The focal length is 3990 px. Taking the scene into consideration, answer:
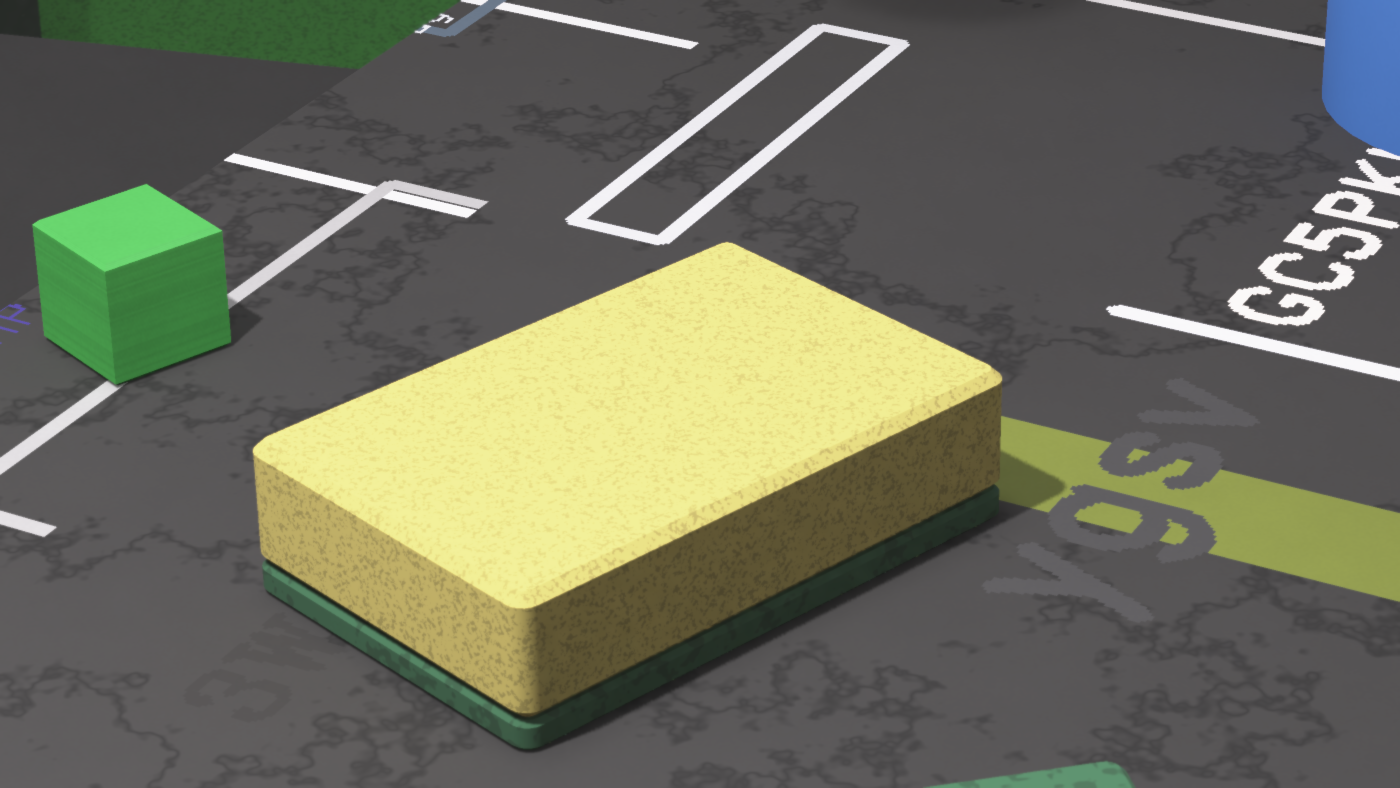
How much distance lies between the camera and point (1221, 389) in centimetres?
76.7

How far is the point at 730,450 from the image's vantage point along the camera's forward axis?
27.09 inches

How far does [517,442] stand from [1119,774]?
0.492ft

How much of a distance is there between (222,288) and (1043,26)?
0.758 ft

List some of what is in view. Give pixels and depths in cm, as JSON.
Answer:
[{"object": "block", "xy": [132, 283], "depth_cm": 76.7}]

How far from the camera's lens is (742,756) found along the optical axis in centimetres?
66.0

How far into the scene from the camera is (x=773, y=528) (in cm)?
68.3

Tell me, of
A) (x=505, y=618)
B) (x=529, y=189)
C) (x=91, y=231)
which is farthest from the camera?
(x=529, y=189)

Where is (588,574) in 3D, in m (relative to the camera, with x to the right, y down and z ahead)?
(-0.018, 0.030, 0.655)

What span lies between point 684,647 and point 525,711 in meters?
0.035

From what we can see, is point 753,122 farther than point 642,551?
Yes

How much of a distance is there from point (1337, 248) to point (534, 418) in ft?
0.666

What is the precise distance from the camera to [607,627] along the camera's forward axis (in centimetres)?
66.2

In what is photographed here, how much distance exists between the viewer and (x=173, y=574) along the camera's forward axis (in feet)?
2.340

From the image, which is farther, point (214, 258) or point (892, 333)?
point (214, 258)

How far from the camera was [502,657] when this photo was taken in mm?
655

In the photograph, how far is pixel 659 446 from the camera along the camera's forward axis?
690 mm

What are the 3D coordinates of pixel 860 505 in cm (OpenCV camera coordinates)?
(2.8, 1.9, 69.7)
